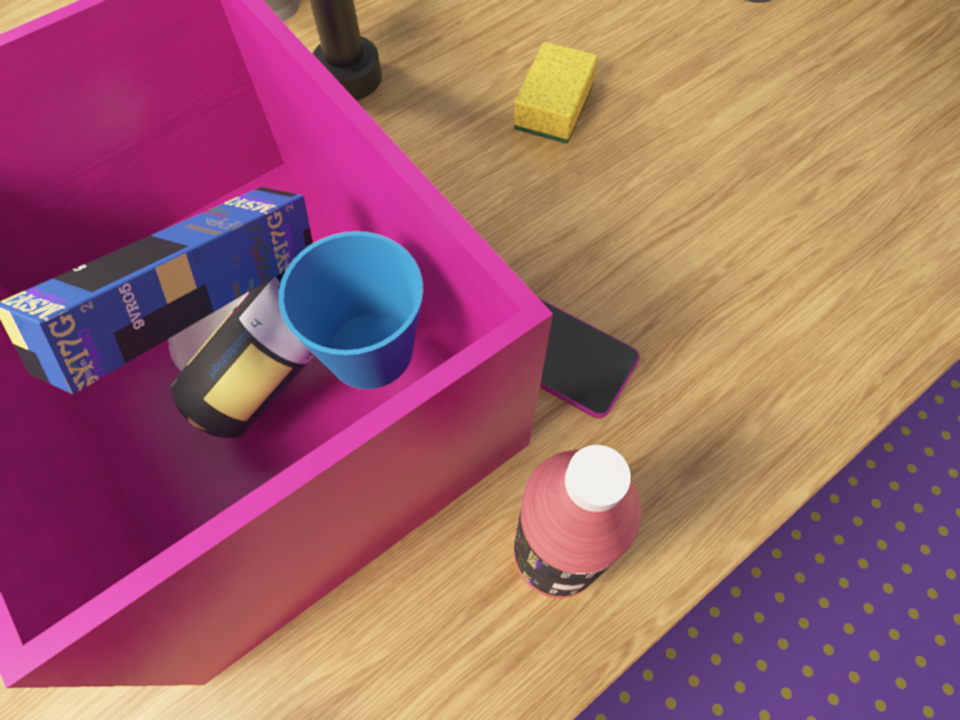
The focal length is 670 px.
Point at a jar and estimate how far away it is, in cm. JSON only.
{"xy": [241, 366], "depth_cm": 47.8}
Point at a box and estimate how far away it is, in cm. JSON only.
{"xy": [154, 288], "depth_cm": 36.8}
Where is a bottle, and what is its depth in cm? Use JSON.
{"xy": [575, 520], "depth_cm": 34.6}
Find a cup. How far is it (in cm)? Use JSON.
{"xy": [355, 306], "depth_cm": 48.5}
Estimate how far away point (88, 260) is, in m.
0.63
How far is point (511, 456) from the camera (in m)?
0.55
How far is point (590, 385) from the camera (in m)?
0.57
